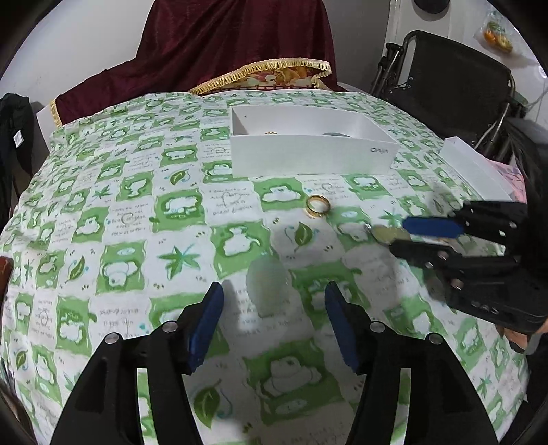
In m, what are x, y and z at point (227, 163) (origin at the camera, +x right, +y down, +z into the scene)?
(-0.051, -0.074, 0.213)

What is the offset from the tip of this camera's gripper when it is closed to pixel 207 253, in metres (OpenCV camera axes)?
(-0.047, -0.021, 0.010)

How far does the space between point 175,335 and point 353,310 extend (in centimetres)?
7.6

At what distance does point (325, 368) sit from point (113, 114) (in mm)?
566

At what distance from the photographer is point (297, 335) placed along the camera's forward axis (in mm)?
109

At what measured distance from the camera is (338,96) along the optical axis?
0.443m

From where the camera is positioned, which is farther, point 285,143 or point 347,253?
point 285,143

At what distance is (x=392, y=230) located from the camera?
169 mm

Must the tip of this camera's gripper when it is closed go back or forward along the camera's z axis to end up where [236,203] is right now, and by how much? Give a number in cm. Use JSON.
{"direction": "forward", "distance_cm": 4.2}

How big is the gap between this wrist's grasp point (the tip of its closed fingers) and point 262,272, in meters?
0.013

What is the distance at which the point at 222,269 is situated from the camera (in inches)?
5.27

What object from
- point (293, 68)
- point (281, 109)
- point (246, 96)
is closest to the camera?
point (281, 109)

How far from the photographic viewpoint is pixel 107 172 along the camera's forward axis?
19.5 centimetres

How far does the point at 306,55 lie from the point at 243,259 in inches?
21.03

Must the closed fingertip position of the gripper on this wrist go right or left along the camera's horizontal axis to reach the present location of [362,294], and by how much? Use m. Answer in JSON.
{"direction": "right", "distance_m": 0.059}

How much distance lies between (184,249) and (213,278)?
32 millimetres

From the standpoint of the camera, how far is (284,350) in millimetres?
103

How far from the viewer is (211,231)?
0.498ft

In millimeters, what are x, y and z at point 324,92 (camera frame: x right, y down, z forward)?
(132, -368, 454)

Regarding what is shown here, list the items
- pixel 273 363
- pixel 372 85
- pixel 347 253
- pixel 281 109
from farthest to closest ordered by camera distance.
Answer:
pixel 372 85 > pixel 281 109 > pixel 347 253 > pixel 273 363

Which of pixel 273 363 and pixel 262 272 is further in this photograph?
pixel 262 272

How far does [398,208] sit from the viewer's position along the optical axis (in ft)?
0.620

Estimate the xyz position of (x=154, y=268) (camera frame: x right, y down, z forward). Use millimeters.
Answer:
(-83, 25, 127)

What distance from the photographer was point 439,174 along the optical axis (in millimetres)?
253

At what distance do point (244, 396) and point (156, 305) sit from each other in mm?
75

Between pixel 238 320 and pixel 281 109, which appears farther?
pixel 281 109

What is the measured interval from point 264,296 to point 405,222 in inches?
5.59
